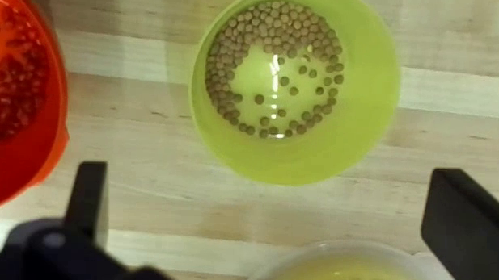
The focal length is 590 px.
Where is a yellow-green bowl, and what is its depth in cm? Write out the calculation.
Location: (303, 159)
Edge pixels: (193, 68), (398, 97)
Apparent size = √((398 − 193)² + (97 − 68)²) = 207 px
Actual size ≈ 11.9 cm
Depth = focal length × actual size / apparent size = 590 × 11.9 / 207 = 33.9 cm
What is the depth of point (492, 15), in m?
0.37
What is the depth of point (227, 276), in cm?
41.6
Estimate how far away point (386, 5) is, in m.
0.37
